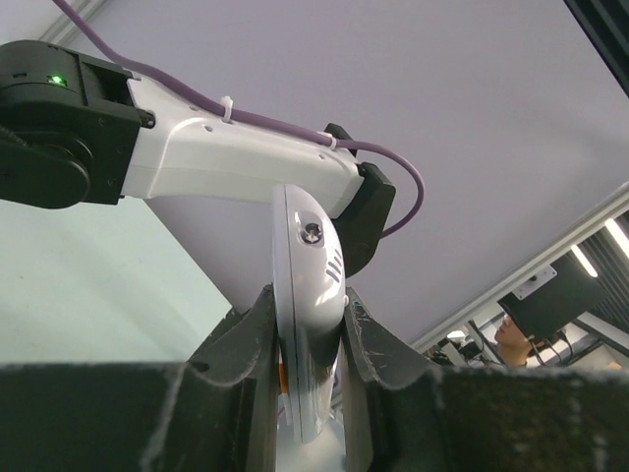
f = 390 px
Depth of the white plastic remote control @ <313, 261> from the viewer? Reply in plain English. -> The z-distance from the camera to the white plastic remote control @ <313, 261> is 11.5 centimetres.
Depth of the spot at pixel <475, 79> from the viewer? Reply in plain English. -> The z-distance from the camera to the spot at pixel <475, 79> is 77.8 centimetres.
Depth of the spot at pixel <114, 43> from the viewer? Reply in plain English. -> The z-distance from the camera to the spot at pixel <114, 43> is 82.4 centimetres.
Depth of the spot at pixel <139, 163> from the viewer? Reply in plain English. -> The z-distance from the camera to the spot at pixel <139, 163> is 21.4 centimetres.
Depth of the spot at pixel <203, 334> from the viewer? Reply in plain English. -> The z-distance from the camera to the spot at pixel <203, 334> is 67.2 centimetres.
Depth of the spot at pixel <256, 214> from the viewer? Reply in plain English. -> The z-distance from the camera to the spot at pixel <256, 214> is 86.8 centimetres.
